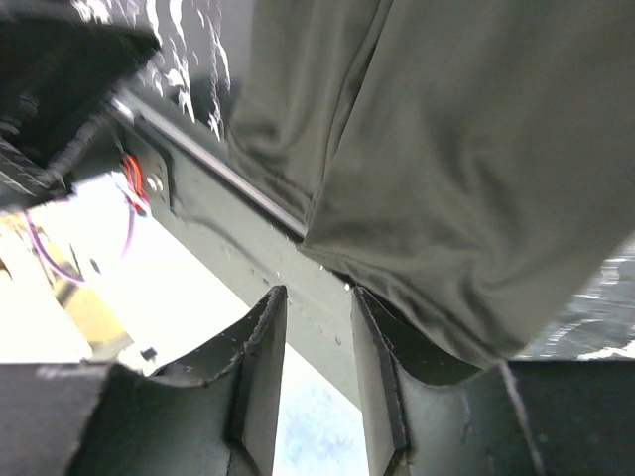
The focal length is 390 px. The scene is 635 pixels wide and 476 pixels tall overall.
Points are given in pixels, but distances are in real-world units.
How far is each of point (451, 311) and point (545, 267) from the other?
0.058 metres

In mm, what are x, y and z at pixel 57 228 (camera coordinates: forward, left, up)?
(898, 618, 32)

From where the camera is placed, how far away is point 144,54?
16.9 cm

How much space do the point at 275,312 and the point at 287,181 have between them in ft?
0.537

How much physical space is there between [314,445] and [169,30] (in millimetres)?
436

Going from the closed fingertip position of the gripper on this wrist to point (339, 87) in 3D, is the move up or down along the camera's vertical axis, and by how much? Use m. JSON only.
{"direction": "up", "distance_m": 0.098}

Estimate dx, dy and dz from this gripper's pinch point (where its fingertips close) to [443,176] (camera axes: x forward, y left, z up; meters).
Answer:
(0.048, -0.063, 0.053)

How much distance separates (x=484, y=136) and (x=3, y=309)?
2681mm

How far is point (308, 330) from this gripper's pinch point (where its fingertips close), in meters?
0.200

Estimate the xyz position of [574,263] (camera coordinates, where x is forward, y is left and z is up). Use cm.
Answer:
(17.2, -11.3, -0.9)

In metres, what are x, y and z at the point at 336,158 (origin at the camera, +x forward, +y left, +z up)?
(0.211, -0.008, 0.046)

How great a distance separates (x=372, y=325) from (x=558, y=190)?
4.61 inches

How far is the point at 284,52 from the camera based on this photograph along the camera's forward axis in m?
0.224

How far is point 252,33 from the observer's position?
23.5cm

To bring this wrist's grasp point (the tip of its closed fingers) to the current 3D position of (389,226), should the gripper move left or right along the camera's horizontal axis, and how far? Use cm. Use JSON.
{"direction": "right", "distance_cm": 4.1}

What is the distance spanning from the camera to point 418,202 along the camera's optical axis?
213 millimetres

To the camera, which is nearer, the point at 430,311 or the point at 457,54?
the point at 457,54

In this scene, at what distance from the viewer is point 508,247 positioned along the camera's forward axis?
0.622ft

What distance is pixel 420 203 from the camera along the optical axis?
21.3 cm

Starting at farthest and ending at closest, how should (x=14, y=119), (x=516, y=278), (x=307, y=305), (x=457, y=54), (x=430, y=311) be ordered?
(x=307, y=305) → (x=430, y=311) → (x=516, y=278) → (x=457, y=54) → (x=14, y=119)

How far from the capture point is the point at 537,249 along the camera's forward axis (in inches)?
7.11

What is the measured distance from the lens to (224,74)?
10.81 inches

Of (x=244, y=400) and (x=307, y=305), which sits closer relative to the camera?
(x=244, y=400)

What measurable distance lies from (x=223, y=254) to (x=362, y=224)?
0.199 meters

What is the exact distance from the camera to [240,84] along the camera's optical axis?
0.881 feet

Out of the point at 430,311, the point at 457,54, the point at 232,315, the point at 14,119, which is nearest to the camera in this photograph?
the point at 14,119

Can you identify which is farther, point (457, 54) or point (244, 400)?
point (457, 54)
